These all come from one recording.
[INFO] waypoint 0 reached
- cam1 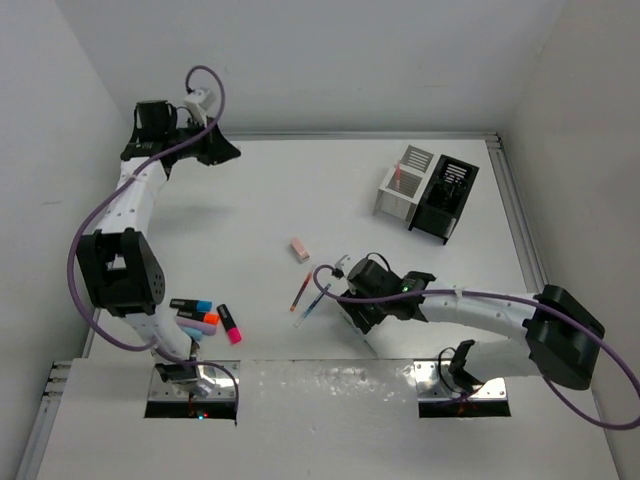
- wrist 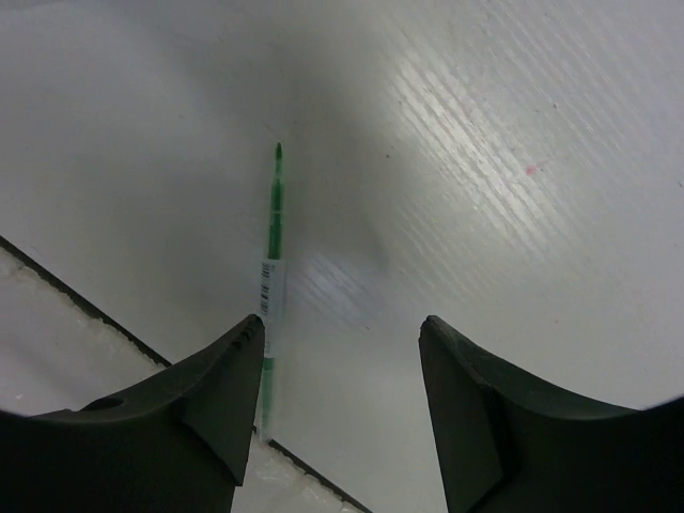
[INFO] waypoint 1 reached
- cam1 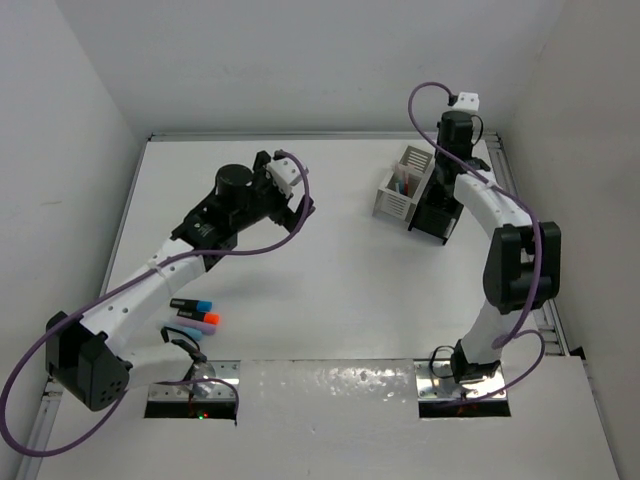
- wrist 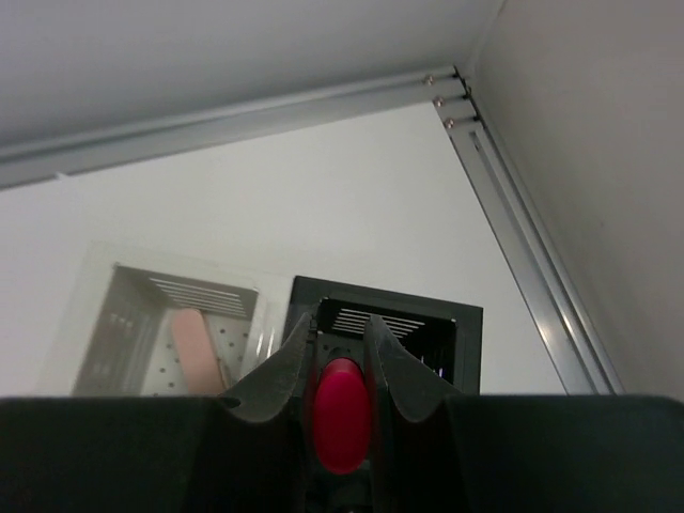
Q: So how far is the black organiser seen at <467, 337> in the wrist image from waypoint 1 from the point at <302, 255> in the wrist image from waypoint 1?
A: About 176mm.
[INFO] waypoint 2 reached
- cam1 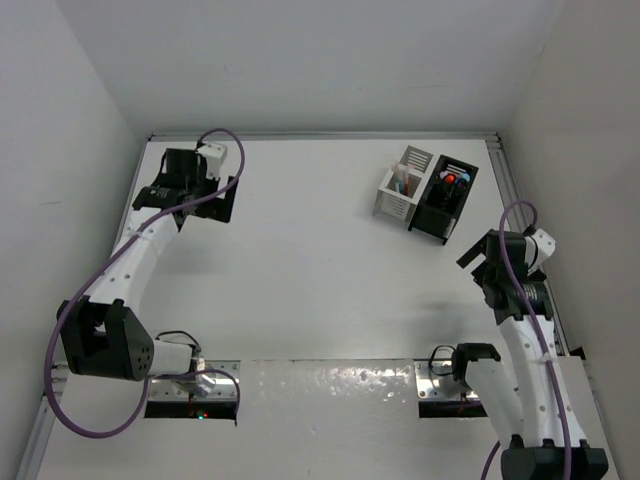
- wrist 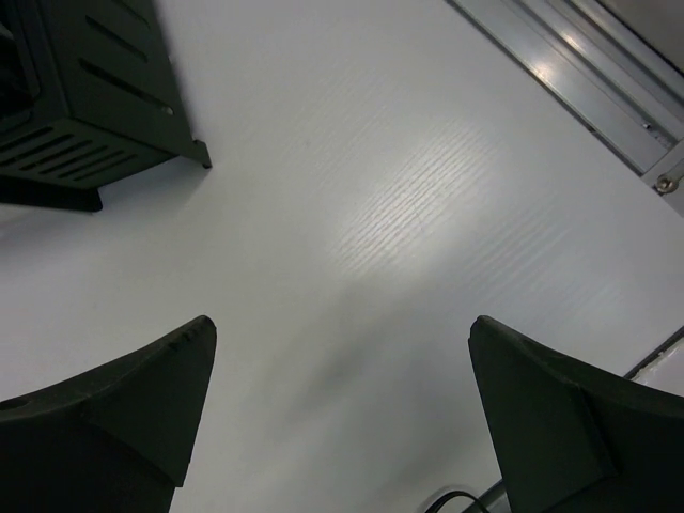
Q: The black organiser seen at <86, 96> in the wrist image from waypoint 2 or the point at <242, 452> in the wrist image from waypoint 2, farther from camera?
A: The point at <242, 452> in the wrist image from waypoint 2.
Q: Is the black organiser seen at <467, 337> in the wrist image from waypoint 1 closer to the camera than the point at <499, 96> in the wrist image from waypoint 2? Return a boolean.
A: True
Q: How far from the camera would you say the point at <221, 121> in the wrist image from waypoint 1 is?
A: About 414mm.
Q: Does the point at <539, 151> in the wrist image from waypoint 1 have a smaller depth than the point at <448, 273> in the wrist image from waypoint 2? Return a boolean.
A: False
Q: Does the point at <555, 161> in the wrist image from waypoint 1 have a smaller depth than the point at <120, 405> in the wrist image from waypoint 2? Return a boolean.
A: False
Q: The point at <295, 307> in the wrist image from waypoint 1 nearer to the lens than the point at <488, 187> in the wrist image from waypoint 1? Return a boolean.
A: True
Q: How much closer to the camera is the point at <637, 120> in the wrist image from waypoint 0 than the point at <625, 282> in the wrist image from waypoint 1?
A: 223mm.
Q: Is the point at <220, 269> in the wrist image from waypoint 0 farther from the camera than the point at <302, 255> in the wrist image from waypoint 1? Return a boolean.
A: False
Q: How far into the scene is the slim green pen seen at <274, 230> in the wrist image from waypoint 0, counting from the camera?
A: About 173mm.
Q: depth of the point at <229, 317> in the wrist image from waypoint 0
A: About 189mm.
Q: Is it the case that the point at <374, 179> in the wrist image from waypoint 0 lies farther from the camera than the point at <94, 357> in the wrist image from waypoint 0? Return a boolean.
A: False
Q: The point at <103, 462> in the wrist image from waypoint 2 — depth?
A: About 79mm.
